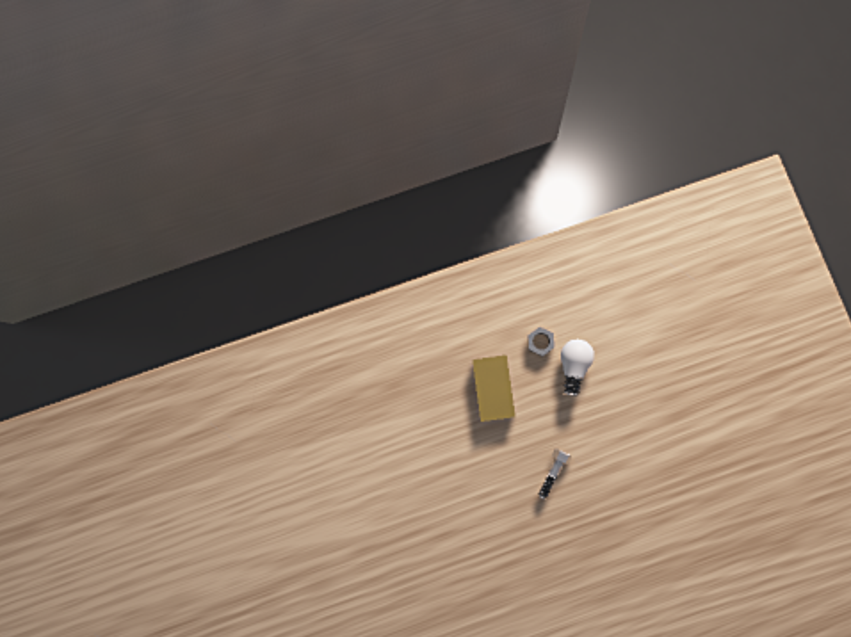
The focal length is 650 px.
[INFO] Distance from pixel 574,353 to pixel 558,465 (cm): 8 cm
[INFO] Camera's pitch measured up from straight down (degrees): 10°
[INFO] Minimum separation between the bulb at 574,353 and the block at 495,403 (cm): 4 cm
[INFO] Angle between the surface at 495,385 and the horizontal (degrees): 0°
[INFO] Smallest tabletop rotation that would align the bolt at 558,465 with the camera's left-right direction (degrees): 62°
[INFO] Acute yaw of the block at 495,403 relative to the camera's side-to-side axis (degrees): 83°
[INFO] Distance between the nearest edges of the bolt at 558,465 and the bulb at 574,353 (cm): 4 cm
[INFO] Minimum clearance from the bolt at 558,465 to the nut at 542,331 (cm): 7 cm
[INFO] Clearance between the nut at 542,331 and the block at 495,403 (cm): 2 cm
